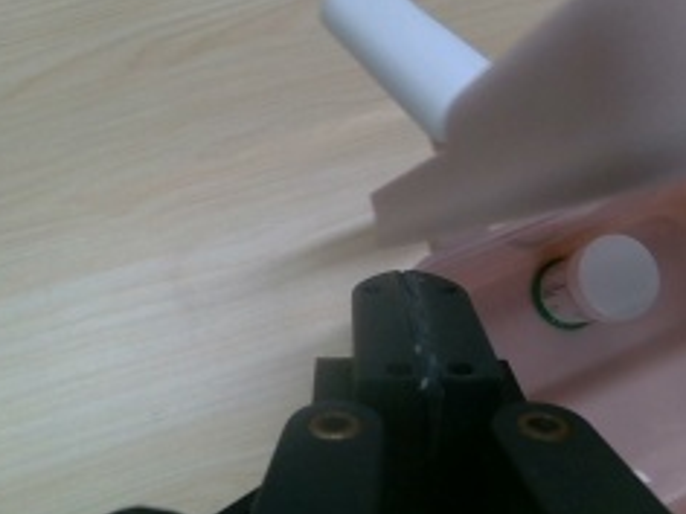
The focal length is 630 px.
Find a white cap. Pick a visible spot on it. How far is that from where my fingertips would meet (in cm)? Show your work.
Where the fingertips would meet: pixel (397, 326), depth ≈ 11.4 cm
White cap: pixel (614, 271), depth ≈ 29.0 cm
Forward = object depth - fingertip depth = 29.0 - 11.4 = 17.6 cm
Right of the fingertips ≈ 11.5 cm
Down from the fingertips ≈ -1.4 cm
Total distance = √(forward² + right² + down²) = √(17.6² + 11.5² + (-1.4)²) = 21.1 cm
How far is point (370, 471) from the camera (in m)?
0.066
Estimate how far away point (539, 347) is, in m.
0.337
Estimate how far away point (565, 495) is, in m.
0.062
